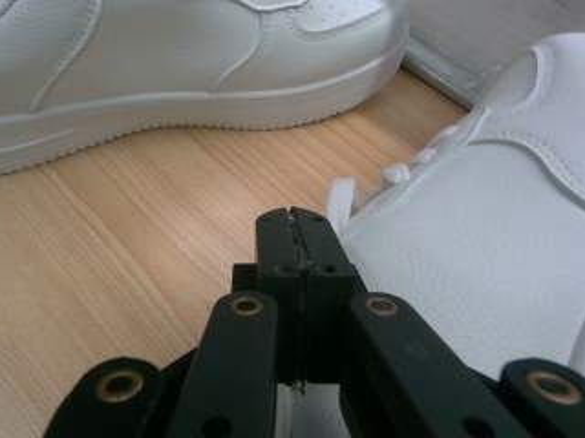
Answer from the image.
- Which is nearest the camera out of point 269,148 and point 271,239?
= point 271,239
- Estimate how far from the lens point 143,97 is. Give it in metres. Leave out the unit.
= 0.184
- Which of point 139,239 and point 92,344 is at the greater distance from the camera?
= point 139,239
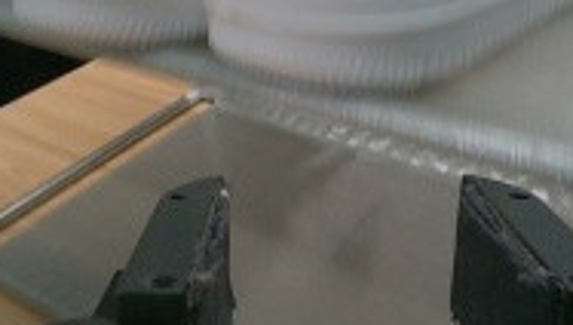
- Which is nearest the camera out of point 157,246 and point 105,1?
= point 157,246
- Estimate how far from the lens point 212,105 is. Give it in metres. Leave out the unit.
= 0.590
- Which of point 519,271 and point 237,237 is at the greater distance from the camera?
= point 237,237
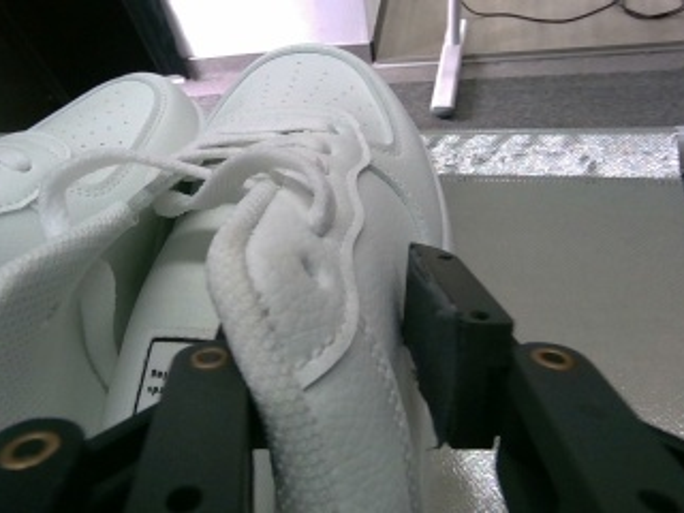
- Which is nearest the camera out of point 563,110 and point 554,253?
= point 554,253
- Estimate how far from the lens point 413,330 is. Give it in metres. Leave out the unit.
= 0.088
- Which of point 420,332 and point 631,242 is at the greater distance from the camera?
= point 631,242
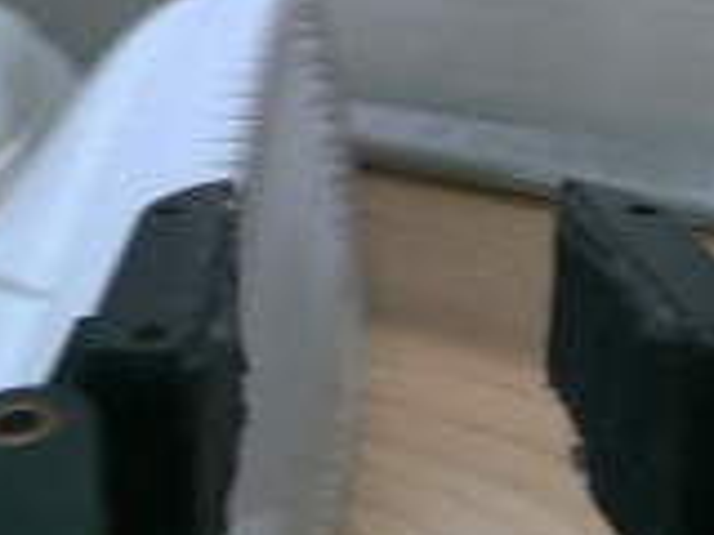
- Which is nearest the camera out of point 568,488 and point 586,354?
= point 586,354
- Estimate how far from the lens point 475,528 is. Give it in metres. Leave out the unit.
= 0.224
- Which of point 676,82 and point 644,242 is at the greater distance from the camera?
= point 676,82
